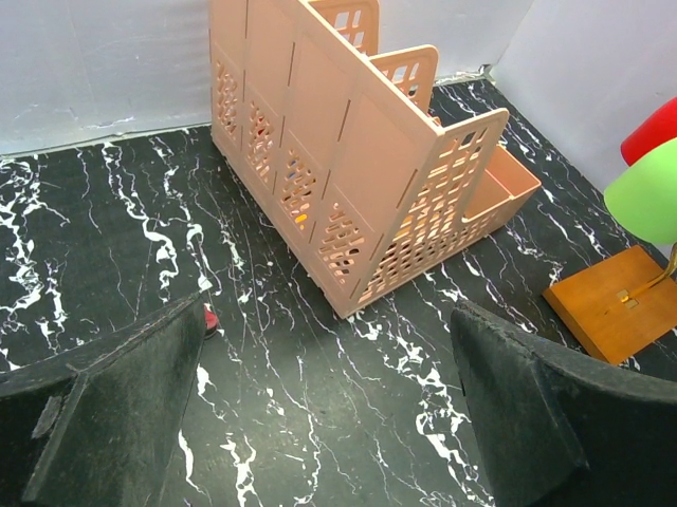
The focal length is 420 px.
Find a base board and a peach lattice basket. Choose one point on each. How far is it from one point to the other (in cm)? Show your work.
Base board: pixel (615, 330), depth ~ 52.3 cm
Peach lattice basket: pixel (374, 192), depth ~ 33.2 cm
Gap in the image plane ~ 35.8 cm
Depth gap = 52.3 - 33.2 = 19.1 cm
Distance = sqrt(gap in the image plane**2 + depth gap**2) = sqrt(35.8**2 + 19.1**2) = 40.6 cm
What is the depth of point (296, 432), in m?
0.40
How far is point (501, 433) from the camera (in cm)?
10.3
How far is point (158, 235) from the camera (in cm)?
48.7
